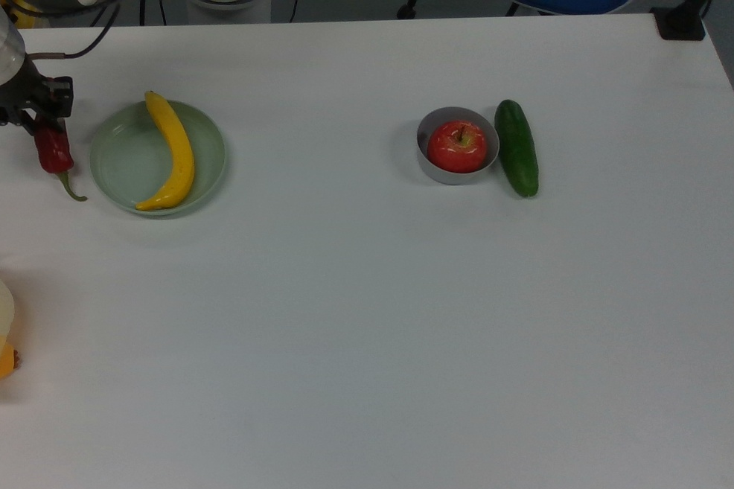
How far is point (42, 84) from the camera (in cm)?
82.3
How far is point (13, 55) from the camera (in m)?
0.734
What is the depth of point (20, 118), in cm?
88.8
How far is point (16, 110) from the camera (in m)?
0.861
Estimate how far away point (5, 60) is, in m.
0.725
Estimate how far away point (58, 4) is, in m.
0.656
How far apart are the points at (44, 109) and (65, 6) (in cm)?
22.8
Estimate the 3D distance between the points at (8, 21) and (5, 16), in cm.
0.7
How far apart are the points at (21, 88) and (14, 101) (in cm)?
2.2
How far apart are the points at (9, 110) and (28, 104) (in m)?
0.034
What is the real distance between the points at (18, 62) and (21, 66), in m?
0.023
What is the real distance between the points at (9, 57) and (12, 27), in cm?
3.2
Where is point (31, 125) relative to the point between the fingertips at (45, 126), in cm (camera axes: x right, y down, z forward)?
-1.7, 0.0, -0.8
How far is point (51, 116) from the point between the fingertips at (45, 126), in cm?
5.5
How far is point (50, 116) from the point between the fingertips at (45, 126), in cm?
5.6
